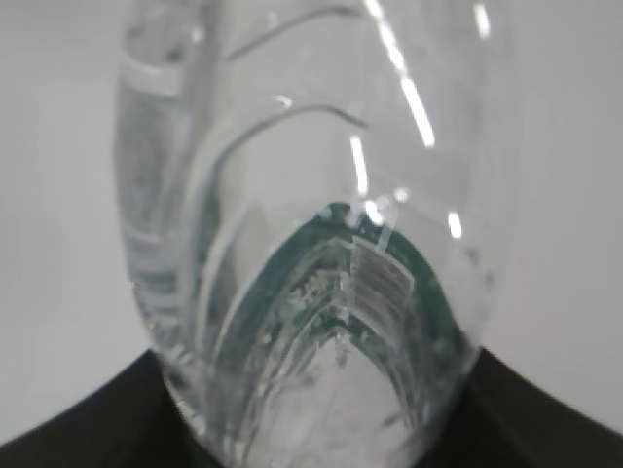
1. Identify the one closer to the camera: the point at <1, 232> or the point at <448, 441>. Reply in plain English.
The point at <448, 441> is in front.
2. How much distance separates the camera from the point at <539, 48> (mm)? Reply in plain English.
Approximately 355 mm.
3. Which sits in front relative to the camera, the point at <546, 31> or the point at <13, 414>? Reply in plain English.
Should be the point at <546, 31>.
